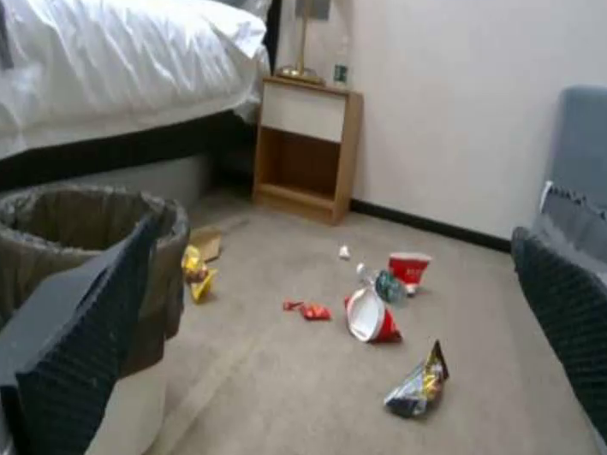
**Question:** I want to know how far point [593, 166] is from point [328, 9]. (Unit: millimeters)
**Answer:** About 1159 millimeters.

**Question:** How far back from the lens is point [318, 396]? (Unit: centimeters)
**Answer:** About 78.1 centimeters.

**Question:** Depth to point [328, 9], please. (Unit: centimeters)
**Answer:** About 186.8 centimeters.

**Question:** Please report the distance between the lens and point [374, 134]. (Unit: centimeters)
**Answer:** About 190.1 centimeters.

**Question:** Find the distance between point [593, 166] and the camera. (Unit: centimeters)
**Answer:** About 149.2 centimeters.

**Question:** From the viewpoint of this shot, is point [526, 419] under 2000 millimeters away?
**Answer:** Yep.

